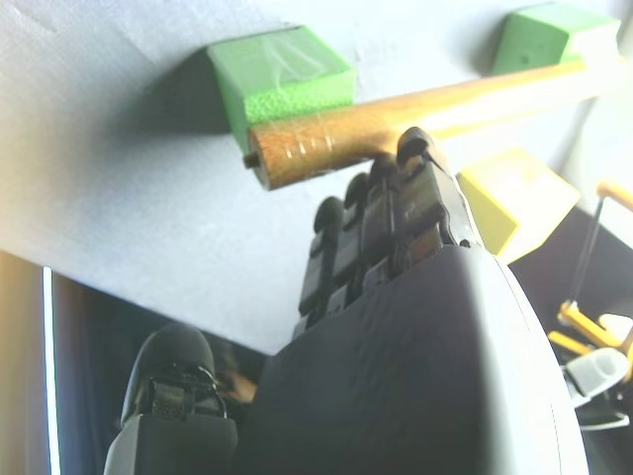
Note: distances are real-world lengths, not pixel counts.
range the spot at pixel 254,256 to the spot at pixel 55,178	6 inches
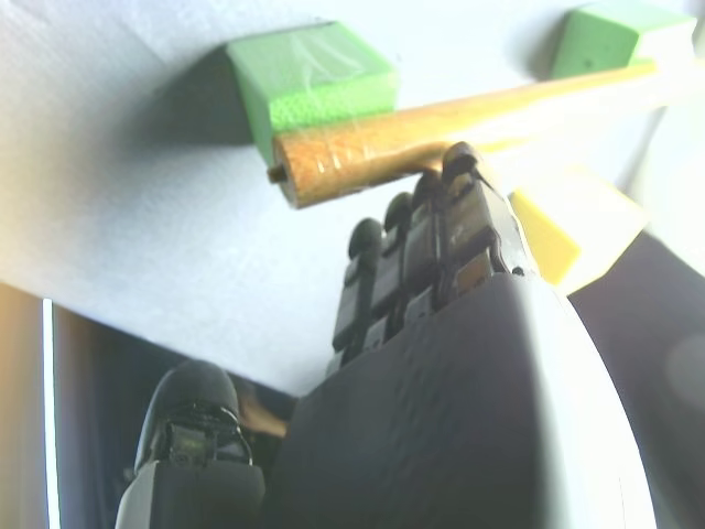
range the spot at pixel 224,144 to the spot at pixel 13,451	14 inches
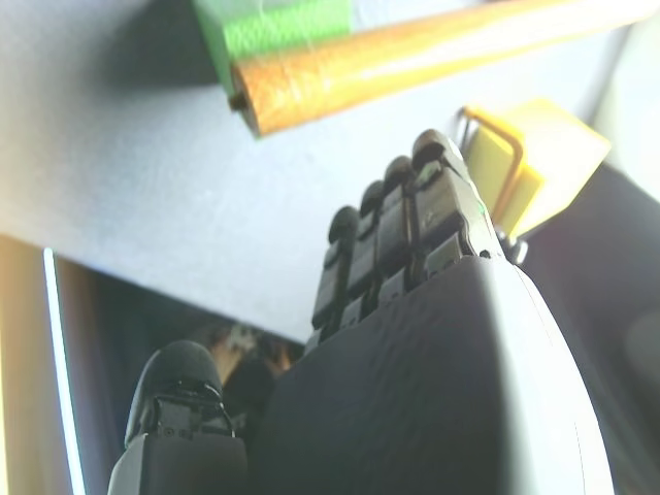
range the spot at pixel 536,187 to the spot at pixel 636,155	9 inches
